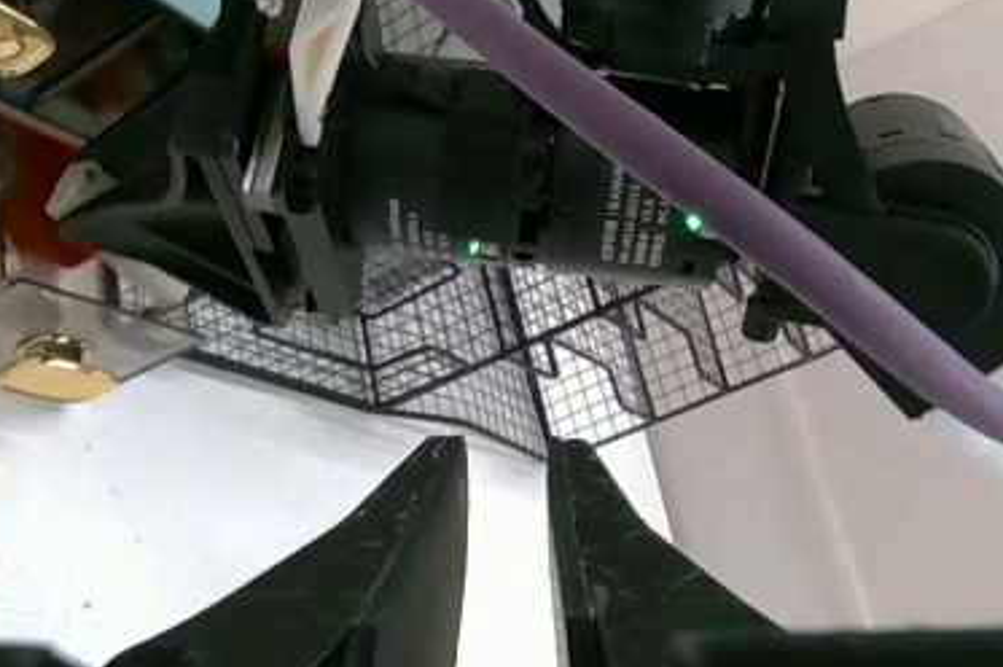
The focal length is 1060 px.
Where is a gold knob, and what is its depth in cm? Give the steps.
Position in the image: (52, 369)
Edges: (17, 358), (119, 383)
Size in pixels = sqrt((119 - 17)^2 + (383 - 358)^2) = 105 px
Physical size: about 3.6 cm
Depth = focal length * physical size / size in pixels = 1060 * 3.6 / 105 = 36.3 cm
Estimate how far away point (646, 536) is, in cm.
10.3
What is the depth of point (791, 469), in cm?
92.2
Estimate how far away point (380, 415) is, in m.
0.60
